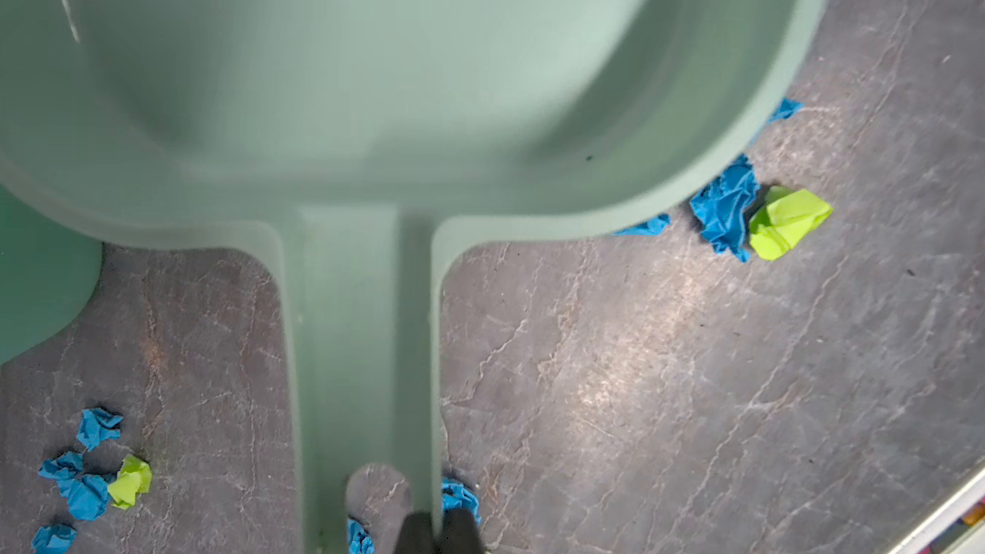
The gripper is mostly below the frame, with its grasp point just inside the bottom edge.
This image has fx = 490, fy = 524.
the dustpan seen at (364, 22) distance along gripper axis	0.05 metres
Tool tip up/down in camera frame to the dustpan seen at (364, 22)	Up
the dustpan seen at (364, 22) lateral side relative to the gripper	Left
